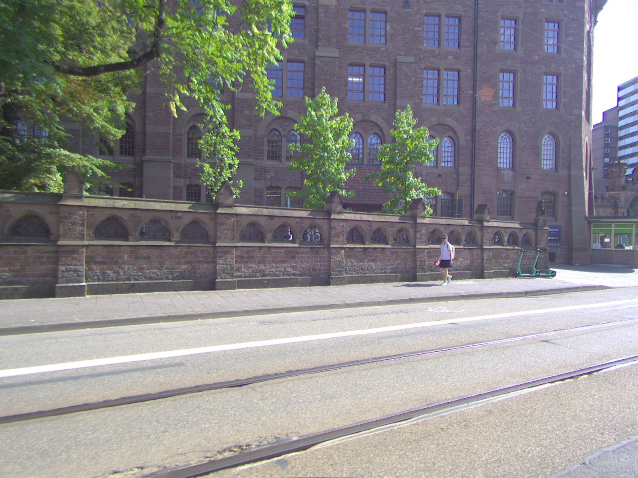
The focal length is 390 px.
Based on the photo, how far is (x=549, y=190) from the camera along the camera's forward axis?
85.8 ft

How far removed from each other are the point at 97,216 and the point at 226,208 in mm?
3035

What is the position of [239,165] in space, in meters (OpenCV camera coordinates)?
(-4.83, -4.35, 24.13)

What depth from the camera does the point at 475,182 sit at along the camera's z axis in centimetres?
2548

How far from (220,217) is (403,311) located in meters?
5.36

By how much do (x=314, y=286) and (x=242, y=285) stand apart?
6.46 ft

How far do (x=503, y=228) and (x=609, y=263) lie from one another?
14.4 meters

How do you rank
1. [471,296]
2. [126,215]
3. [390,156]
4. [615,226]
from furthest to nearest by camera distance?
[615,226] → [390,156] → [471,296] → [126,215]

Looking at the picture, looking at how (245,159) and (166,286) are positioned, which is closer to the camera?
(166,286)

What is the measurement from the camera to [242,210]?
10.9 m

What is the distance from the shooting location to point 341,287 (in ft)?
36.1

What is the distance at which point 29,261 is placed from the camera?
862 centimetres

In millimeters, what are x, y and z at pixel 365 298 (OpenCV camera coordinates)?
(1164, 1443, 9800)

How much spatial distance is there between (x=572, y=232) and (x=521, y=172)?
501cm

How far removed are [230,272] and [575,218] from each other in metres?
24.5

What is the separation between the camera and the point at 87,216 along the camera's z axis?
30.0ft

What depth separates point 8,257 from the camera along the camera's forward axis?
27.7 ft

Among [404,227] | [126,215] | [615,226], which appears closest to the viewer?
[126,215]

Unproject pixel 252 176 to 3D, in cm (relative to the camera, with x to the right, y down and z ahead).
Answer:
(-413, -375, 2445)

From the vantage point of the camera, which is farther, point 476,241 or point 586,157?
point 586,157

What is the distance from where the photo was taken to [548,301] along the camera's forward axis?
391 inches

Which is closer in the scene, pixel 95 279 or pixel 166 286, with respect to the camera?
pixel 95 279

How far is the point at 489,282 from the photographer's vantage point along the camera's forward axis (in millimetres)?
13615
